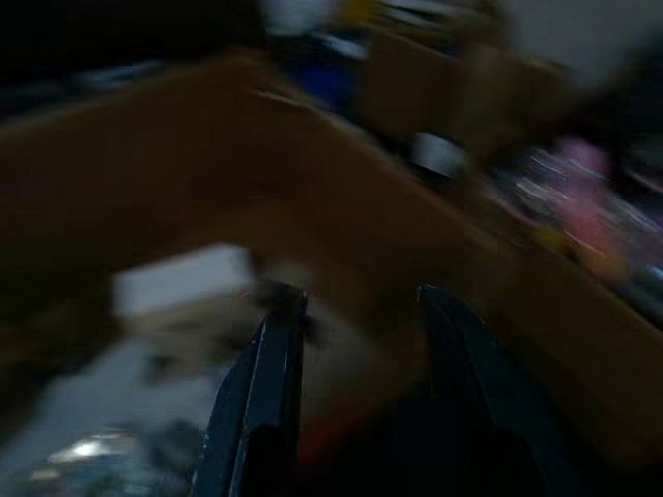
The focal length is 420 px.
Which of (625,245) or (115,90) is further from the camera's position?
(625,245)

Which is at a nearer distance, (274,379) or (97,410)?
(274,379)

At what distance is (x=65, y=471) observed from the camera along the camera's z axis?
294mm

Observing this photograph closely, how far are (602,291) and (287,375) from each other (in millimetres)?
489

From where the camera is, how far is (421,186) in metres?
0.283

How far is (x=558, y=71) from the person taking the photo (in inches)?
34.16

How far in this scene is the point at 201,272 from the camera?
1.080 ft

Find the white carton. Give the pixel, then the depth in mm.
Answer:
(181, 280), 325 mm

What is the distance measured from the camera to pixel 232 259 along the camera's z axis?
0.342 m

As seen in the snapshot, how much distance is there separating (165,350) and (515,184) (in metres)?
0.420

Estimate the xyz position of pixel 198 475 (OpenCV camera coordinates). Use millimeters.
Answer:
(-19, 33, 60)

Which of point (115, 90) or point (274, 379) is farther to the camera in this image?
point (115, 90)

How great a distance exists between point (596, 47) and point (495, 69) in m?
0.197

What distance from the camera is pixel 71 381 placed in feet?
1.116

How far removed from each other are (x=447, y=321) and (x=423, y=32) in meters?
0.929

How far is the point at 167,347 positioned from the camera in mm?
351

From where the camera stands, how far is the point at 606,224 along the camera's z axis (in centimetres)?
44.9

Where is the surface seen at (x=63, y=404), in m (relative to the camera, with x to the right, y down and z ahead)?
(-0.209, 0.126, 0.328)
